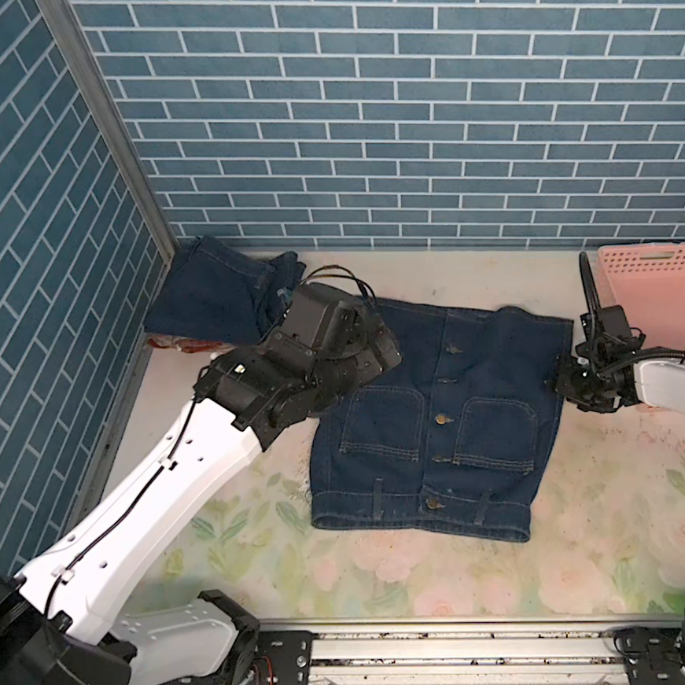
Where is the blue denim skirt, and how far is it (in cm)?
(212, 292), 106.0 cm
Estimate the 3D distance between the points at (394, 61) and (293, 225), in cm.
43.4
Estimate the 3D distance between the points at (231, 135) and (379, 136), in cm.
27.2
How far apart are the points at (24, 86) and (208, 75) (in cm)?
26.4
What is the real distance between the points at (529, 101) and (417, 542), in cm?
74.9
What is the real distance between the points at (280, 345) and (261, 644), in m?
0.461
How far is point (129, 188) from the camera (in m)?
1.114
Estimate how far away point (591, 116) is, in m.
1.030
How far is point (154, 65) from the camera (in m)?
0.962
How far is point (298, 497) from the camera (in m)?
0.895
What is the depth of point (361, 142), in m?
1.076
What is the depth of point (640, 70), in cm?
97.2
